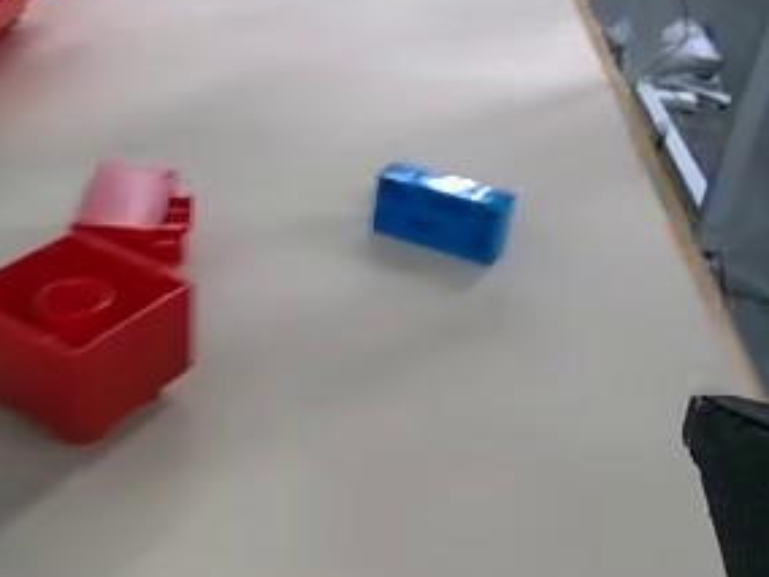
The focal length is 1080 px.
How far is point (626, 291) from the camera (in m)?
0.24
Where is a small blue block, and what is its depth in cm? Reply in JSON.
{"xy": [450, 215], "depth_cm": 25.6}
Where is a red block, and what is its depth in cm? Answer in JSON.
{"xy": [77, 331], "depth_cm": 19.5}
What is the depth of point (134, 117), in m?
0.32
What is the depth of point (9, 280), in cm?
20.5
